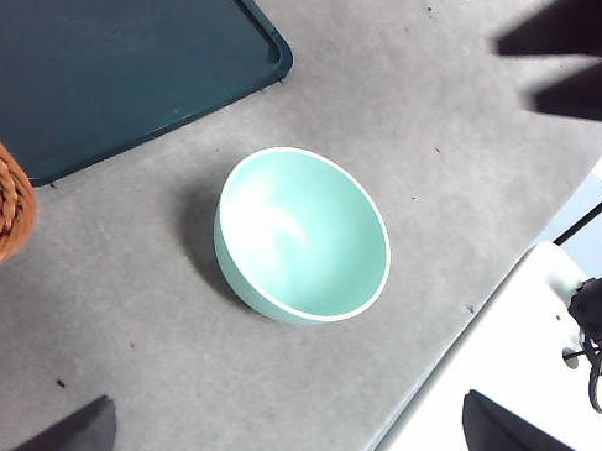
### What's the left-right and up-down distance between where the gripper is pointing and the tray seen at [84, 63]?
Left: 14.2cm, then up: 7.1cm

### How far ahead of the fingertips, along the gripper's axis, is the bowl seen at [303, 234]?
29.7cm

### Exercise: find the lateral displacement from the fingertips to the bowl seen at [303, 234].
Right: 0.8cm

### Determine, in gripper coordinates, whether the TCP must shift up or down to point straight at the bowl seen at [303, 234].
Down

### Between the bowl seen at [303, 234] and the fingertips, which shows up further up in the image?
The bowl seen at [303, 234]

